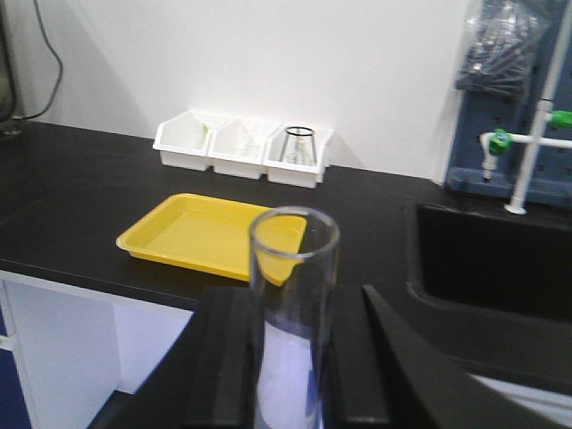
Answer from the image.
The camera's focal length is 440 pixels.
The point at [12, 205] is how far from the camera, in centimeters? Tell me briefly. The distance between the lens and the point at [12, 205] is 100.5 centimeters.
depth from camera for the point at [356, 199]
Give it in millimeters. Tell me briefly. In camera coordinates, the point at [356, 199] has a depth of 1165 millimeters.
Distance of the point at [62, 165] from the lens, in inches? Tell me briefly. The point at [62, 165] has a depth from the camera of 48.7 inches.
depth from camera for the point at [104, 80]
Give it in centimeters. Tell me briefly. Relative to the camera, the point at [104, 80] sits at a depth of 146.6 centimeters.
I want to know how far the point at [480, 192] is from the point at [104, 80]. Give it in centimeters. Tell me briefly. From the point at [480, 192] to the point at [104, 80] it is 121.5 centimeters.
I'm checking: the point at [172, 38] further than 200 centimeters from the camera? no
